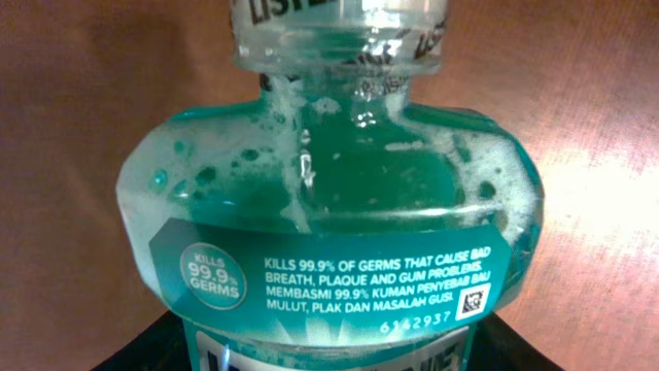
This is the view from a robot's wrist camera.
Input: Depth to the spot at pixel x=87, y=155, please. Report lengths in mm.
Output: Around 158 mm.
Input: Compute the depth of the spot at pixel x=423, y=92 in camera coordinates. Report lengths in mm.
Output: Around 151 mm.
Input: Range to the spot at pixel x=609, y=199 (mm)?
Output: Around 151 mm.
Input: 130 mm — is the spot at pixel x=33, y=287 closer than that to the camera?
Output: Nope.
Input: How far is the spot at pixel x=608, y=122 located from the spot at pixel x=39, y=234 (mm)?
Output: Around 273 mm.
